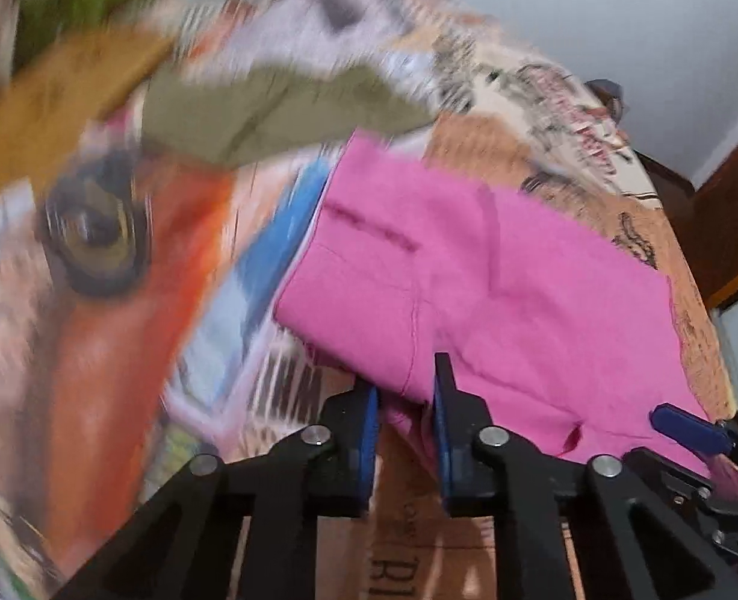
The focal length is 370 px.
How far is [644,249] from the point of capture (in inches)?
13.81

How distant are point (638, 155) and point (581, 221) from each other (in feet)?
6.327

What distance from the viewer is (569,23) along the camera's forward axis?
104.9 cm

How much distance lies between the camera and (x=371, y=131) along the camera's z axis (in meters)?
0.375

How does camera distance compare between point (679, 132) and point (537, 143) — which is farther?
point (679, 132)

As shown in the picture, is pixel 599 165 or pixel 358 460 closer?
pixel 358 460

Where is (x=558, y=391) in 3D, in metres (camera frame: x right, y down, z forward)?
(0.089, 0.045, 0.157)

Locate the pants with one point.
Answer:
[495, 306]

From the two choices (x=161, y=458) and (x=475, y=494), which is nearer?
(x=475, y=494)

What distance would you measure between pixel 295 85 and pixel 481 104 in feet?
0.761

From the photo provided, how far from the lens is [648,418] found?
0.164 m

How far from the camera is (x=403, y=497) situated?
12.8 cm

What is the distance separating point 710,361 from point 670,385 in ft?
0.617

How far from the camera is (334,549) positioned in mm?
114

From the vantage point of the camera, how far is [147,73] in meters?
0.467

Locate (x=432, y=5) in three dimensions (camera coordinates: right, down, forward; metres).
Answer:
(0.108, -0.563, 0.537)

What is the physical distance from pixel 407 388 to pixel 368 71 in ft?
1.477

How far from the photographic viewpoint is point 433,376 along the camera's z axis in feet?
0.351
